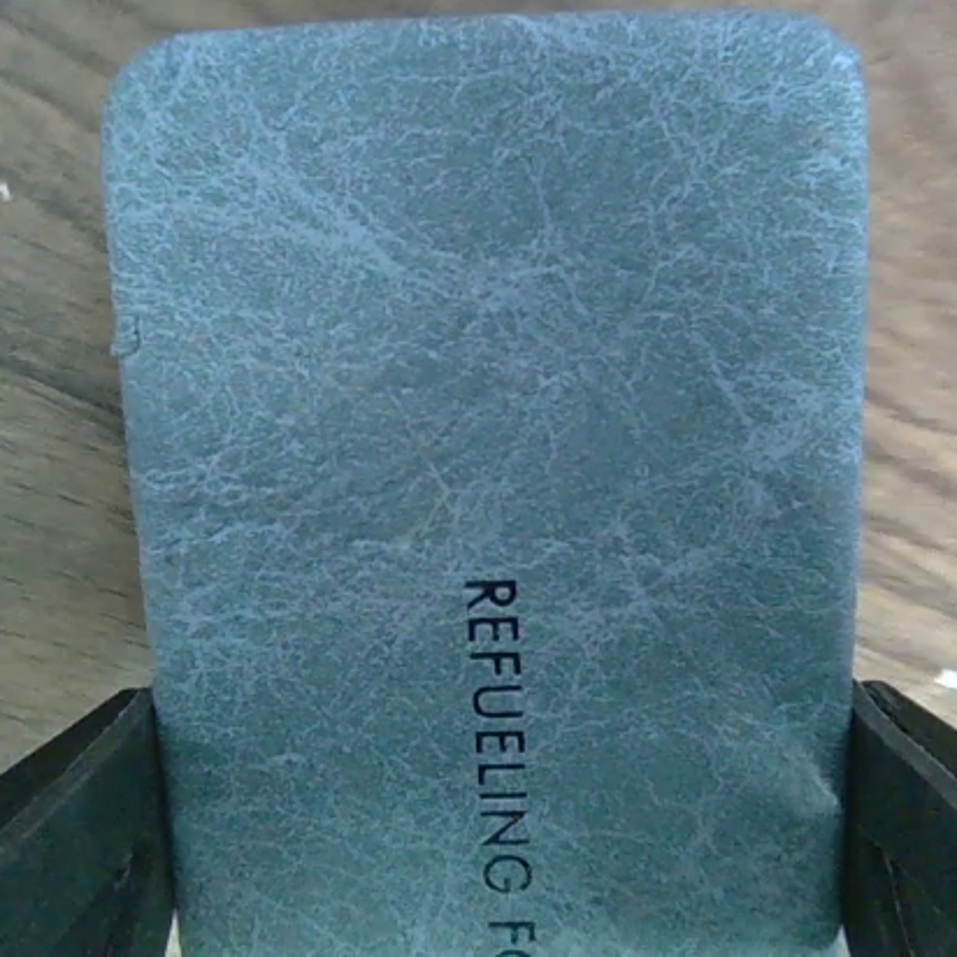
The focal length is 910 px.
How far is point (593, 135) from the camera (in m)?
0.07
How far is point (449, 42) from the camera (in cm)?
7.3
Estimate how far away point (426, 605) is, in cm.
7.9
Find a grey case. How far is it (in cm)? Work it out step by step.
Pixel: (493, 296)
Opposite edges: (133, 484), (858, 484)
Size in pixels = 858 - 133 = 725 px
True size ≈ 6.2 cm
Distance from the camera = focal length · true size / size in pixels = 910 · 6.2 / 725 = 7.8 cm
